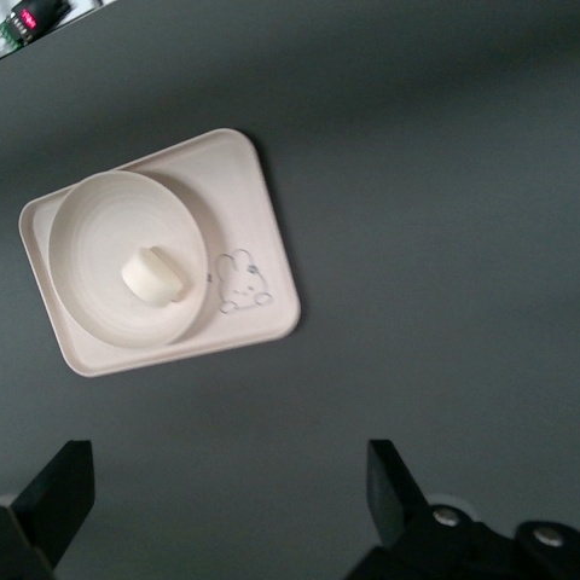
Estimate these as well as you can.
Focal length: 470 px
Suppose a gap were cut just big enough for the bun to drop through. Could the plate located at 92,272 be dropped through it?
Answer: No
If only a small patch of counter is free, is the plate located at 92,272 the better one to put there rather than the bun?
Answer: No
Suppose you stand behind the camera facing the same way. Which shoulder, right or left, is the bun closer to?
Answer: Left
